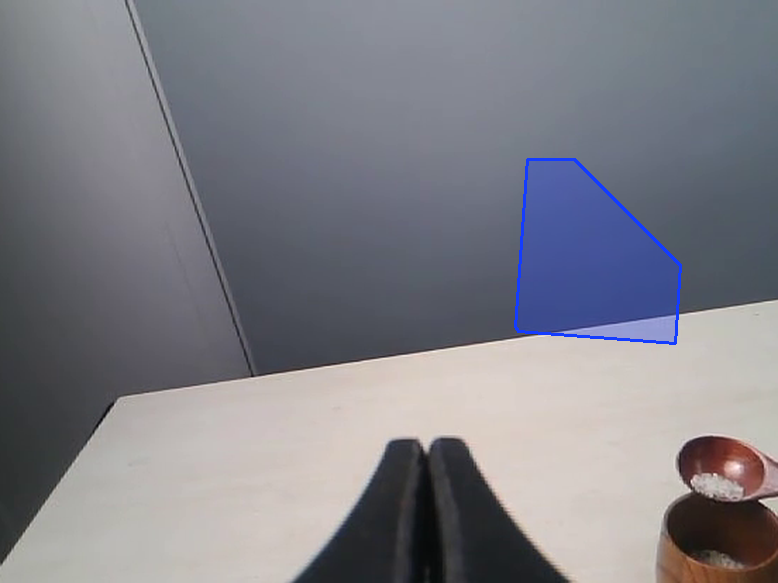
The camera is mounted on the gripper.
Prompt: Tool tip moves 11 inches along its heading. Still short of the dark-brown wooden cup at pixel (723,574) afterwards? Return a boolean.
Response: false

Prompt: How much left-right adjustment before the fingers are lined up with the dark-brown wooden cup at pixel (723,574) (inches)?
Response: right: 6.5 inches

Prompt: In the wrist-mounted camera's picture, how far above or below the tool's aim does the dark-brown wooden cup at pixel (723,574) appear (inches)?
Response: down: 7.8 inches

